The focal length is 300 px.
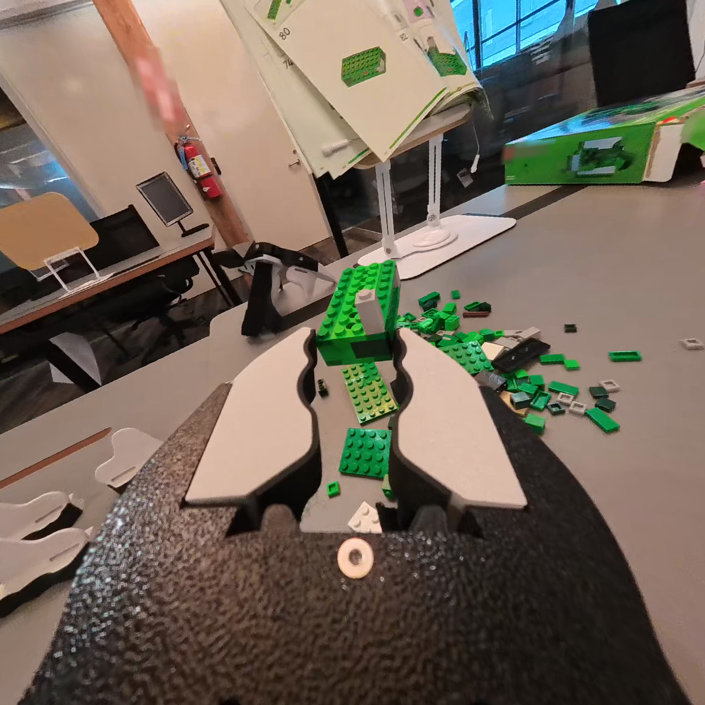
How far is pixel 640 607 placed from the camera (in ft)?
0.156

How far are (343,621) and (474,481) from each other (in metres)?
0.038

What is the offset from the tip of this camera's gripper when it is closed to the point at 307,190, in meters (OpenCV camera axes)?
(-0.542, -1.924, 3.384)

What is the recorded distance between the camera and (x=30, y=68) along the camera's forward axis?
7.815 feet

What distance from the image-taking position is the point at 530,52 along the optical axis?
10.568ft

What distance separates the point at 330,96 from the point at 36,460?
573 millimetres

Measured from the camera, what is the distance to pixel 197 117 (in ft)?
9.349

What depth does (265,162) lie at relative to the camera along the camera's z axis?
3.239 metres

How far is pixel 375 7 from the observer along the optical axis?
0.288 m

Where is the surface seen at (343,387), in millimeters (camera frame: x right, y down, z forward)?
(-9, 33, 278)

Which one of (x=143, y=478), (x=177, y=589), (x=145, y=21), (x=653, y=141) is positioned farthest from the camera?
(x=145, y=21)

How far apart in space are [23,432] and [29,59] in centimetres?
371.8

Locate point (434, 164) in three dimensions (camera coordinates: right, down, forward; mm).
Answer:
(136, -312, 490)

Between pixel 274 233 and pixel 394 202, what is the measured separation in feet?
4.830

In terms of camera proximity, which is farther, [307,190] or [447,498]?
[307,190]

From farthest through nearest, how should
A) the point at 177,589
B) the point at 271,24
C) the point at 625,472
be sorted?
1. the point at 271,24
2. the point at 625,472
3. the point at 177,589

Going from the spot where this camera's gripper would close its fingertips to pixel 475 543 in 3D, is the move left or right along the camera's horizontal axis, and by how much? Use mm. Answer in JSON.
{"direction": "right", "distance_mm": 21}

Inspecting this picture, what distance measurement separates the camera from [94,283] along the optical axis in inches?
53.30

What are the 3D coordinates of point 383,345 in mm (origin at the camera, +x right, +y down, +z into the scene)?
(13, -3, 126)

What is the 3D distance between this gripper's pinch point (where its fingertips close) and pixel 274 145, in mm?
3881

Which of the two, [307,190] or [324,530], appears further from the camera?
[307,190]

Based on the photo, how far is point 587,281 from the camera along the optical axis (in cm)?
29.2

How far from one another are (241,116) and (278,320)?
3.608 m

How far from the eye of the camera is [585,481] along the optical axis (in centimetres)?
15.7

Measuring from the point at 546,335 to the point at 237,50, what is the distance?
395.4 centimetres

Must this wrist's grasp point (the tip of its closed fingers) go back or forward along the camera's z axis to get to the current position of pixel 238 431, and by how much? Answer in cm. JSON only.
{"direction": "back", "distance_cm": 6.7}

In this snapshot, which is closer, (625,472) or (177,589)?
(177,589)
